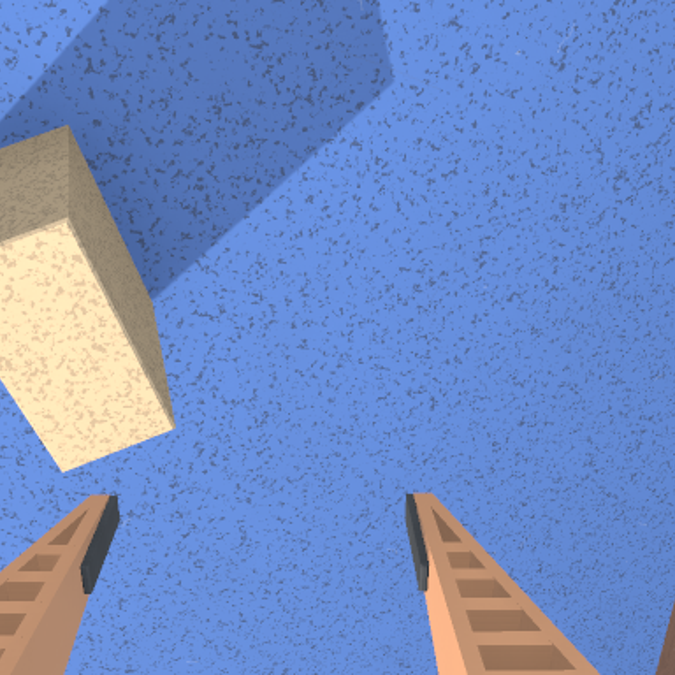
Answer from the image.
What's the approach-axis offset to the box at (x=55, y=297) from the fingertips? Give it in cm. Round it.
4 centimetres.
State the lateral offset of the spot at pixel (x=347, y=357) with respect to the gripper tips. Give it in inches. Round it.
1 inch right.
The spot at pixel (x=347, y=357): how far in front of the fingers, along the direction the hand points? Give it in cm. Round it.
16 centimetres.
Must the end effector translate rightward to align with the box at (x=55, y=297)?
No.
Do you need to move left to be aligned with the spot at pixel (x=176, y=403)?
Yes.
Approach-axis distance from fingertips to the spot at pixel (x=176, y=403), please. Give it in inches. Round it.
6 inches.
